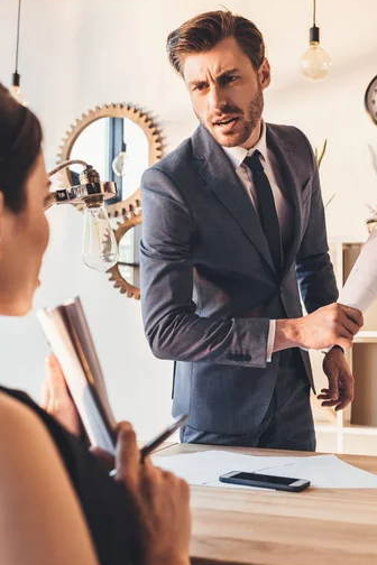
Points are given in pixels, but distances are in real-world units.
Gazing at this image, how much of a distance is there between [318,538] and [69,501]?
1.60 feet

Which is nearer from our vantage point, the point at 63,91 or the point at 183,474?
the point at 183,474

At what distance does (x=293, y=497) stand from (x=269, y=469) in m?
0.19

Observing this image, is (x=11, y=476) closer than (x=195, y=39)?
Yes

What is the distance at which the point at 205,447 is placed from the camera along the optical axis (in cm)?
157

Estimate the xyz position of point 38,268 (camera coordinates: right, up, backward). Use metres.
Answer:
(-0.16, 0.02, -0.77)

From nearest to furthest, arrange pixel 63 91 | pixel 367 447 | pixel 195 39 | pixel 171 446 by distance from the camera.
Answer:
pixel 171 446 < pixel 195 39 < pixel 367 447 < pixel 63 91

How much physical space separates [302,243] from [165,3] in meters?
2.52

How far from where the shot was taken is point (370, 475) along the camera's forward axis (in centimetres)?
129

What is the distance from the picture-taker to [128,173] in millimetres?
4014

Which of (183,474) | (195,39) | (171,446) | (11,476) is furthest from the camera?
(195,39)

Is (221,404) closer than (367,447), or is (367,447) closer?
(221,404)

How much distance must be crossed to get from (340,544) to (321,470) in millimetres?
434

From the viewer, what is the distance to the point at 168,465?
4.50 ft

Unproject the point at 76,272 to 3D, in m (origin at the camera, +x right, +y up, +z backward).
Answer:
(-0.64, 0.05, -4.11)

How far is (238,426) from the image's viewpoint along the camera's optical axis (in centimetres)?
166

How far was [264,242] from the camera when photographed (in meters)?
1.75

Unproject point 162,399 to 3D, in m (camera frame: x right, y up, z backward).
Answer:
(-0.14, -0.63, -3.89)

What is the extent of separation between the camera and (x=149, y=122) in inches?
156

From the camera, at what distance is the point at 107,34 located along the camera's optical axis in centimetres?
415

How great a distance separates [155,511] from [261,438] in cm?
99

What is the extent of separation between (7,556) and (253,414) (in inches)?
47.9

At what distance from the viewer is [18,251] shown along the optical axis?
0.71m
